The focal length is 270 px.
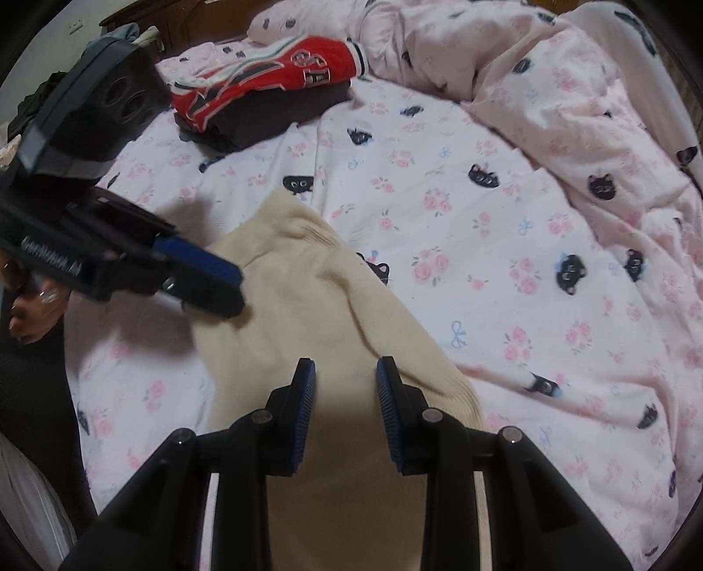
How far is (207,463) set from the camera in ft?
0.21

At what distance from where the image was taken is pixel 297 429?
79 mm

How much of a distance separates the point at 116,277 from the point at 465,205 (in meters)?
0.24

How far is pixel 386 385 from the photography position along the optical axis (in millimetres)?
101

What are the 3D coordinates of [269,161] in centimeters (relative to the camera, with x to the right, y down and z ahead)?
(-7.3, -13.2, 23.6)

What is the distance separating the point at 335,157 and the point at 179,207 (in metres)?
0.15

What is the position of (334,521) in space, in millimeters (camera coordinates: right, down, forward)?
(-5, 116, 103)

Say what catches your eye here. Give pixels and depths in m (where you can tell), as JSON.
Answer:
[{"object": "bed sheet", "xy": [505, 264], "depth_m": 0.187}, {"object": "pink quilt", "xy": [571, 101]}, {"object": "cream sweater", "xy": [308, 316], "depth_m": 0.149}, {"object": "red jersey", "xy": [273, 75], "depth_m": 0.205}, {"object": "dark garment", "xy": [281, 117], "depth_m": 0.255}]

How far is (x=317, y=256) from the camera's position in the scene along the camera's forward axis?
0.523 ft

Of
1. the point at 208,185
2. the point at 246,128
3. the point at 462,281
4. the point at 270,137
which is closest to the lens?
the point at 462,281

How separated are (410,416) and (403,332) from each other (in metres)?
0.06

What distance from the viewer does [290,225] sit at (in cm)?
16.1

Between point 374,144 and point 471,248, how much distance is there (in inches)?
6.12

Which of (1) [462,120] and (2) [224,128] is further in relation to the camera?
(1) [462,120]

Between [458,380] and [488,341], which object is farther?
[488,341]

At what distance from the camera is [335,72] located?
0.24 meters

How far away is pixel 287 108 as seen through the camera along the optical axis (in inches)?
9.85

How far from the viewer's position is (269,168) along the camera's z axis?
22.6cm
